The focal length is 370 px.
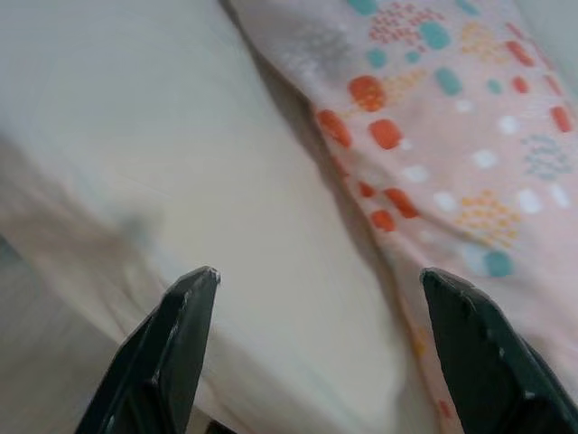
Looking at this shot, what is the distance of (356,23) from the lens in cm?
30.2

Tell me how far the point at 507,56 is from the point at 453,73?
0.063 meters

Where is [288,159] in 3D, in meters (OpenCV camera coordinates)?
(-0.003, -0.049, 0.318)

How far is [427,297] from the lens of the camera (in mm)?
110

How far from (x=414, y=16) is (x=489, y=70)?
7.7cm

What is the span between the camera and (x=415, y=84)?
0.949 ft

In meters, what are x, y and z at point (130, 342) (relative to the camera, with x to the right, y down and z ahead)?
(-0.033, 0.026, 0.075)

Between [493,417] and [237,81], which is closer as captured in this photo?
[493,417]

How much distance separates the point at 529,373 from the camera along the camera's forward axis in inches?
2.74

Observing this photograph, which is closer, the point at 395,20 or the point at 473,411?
the point at 473,411

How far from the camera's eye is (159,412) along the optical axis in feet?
0.237

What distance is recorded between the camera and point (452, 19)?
30.7cm

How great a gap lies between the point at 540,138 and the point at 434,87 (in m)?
0.102

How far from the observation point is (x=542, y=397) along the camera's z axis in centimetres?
6.5

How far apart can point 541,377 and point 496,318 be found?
0.015 metres

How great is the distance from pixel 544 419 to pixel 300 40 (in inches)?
12.35

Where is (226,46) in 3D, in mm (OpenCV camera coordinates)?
(-57, -148, 319)

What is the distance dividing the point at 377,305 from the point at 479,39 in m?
0.244

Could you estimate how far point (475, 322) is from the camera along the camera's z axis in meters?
0.083

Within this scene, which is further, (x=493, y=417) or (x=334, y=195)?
(x=334, y=195)

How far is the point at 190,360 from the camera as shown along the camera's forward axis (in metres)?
0.092
